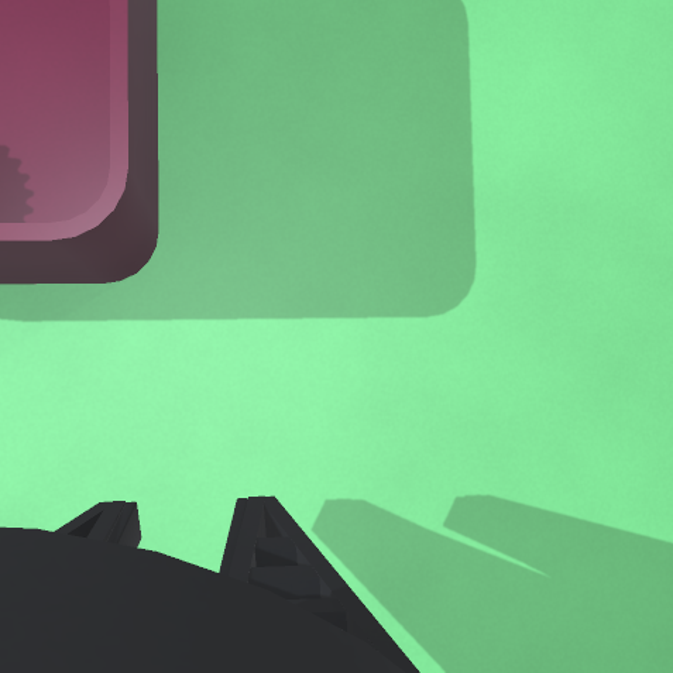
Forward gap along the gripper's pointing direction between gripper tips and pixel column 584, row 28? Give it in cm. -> ~7.3 centimetres.
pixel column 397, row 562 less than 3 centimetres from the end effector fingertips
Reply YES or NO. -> NO.
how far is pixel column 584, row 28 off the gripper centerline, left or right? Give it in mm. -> Right by 75 millimetres.
